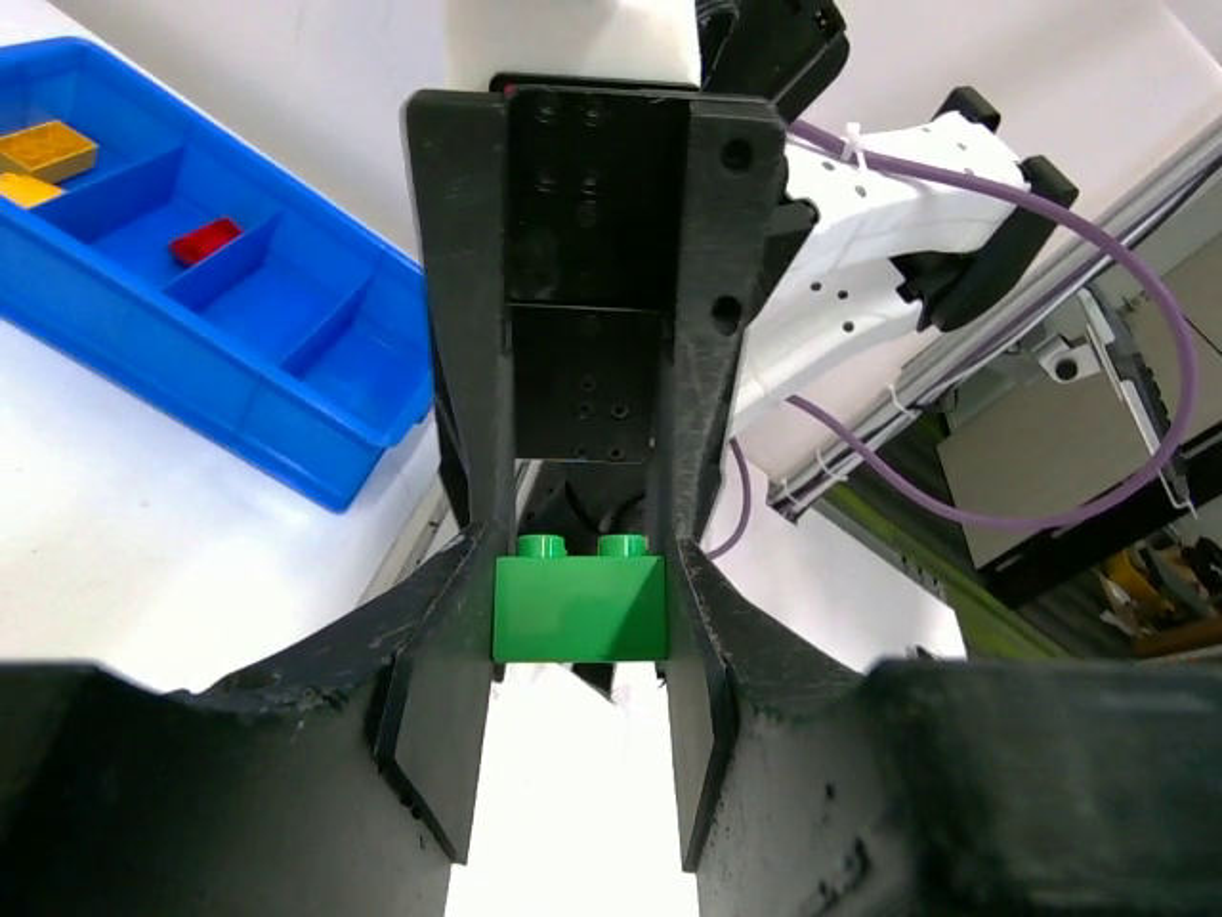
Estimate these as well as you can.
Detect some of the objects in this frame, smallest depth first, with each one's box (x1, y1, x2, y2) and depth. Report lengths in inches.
1. yellow toy brick: [0, 172, 63, 208]; 18.5 in
2. yellow toy brick: [0, 120, 97, 183]; 20.7 in
3. red toy brick: [170, 218, 242, 267]; 21.7 in
4. blue plastic tray: [0, 40, 432, 508]; 22.0 in

